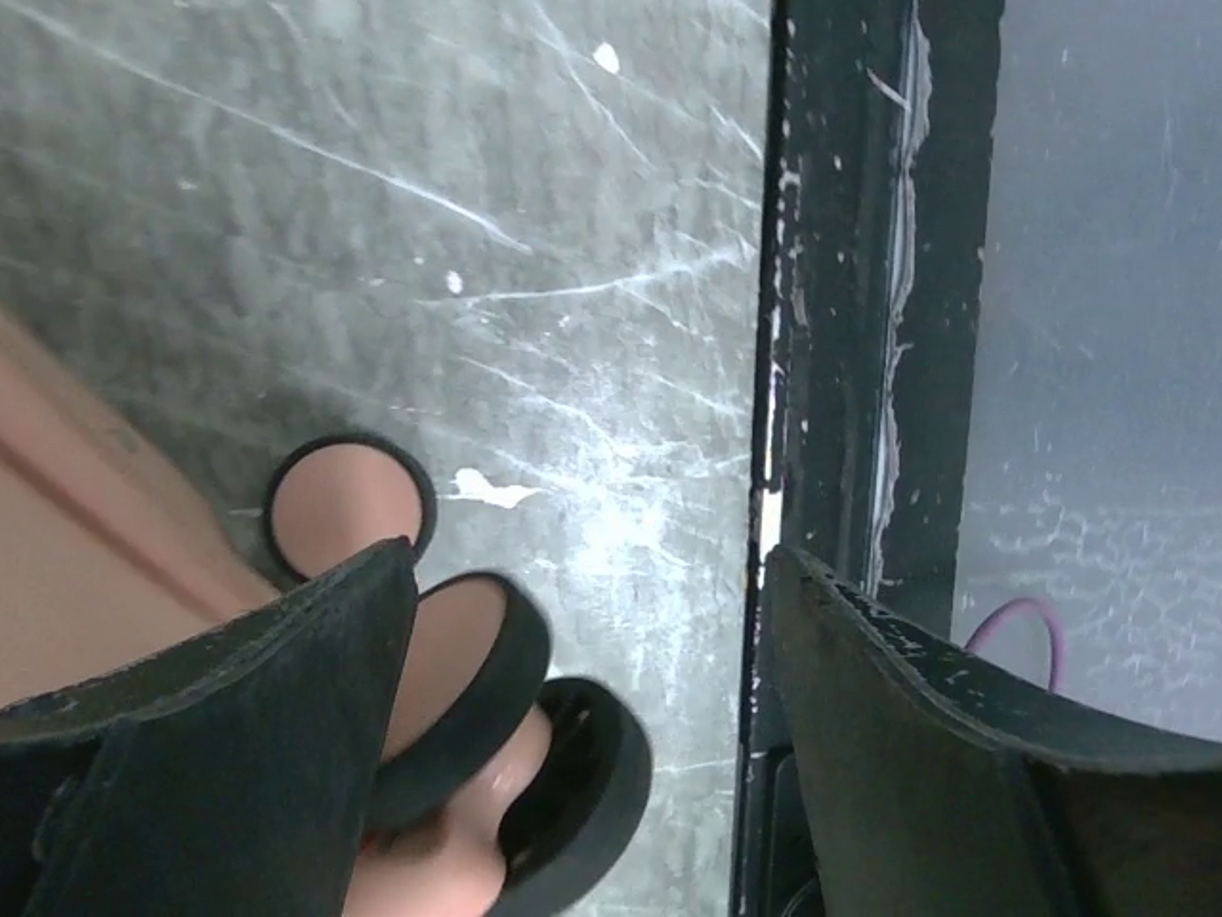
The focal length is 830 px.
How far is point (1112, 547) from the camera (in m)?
0.48
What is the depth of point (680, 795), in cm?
40.1
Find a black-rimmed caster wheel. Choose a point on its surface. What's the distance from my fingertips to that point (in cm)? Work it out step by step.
Where the fingertips would meet: at (588, 560), depth ≈ 14.9 cm
Black-rimmed caster wheel: at (352, 497), depth ≈ 30.0 cm
Forward = object depth − fingertip depth = 30.0 − 14.9 = 15.1 cm
Right of the fingertips ≈ -9.2 cm
Down from the fingertips ≈ -0.5 cm
Distance = √(forward² + right² + down²) = √(15.1² + (-9.2)² + (-0.5)²) = 17.7 cm
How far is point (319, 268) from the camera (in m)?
0.30
